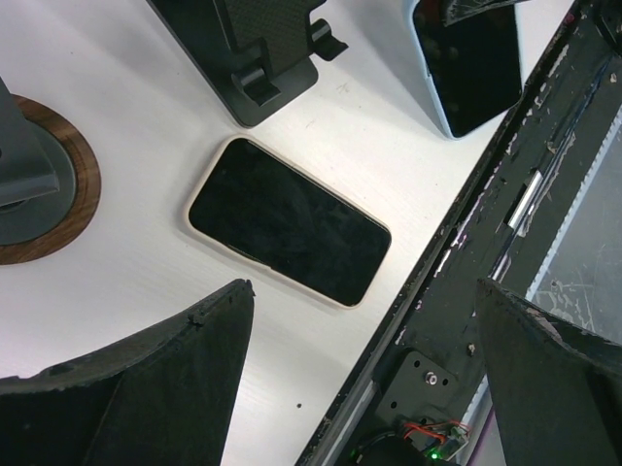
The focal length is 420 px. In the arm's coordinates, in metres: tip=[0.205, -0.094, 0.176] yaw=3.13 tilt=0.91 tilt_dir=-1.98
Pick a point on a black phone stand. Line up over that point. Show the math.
Black phone stand: pixel (248, 39)
Going straight down, the gripper lands at: (262, 247)
Gap right in the image ~ -0.019 m
Gap up in the image ~ 0.115 m
Image right, in the arm's axes = (cos(yaw), sin(yaw)) = (cos(3.13), sin(3.13)) = (-1.000, 0.012)
Image up, in the arm's axes = (-sin(yaw), cos(yaw)) = (-0.012, -1.000)
Move = gap right * image right + gap up * image up = -0.019 * (-1.000, 0.012) + 0.115 * (-0.012, -1.000) = (0.018, -0.115) m
New position = tip + move = (0.205, -0.094) + (0.018, -0.115) = (0.223, -0.209) m
Distance to move = sqrt(0.018**2 + (-0.115)**2) = 0.116 m
Lined up to begin with (within 0.02 m)? 0.116 >= 0.02, so no
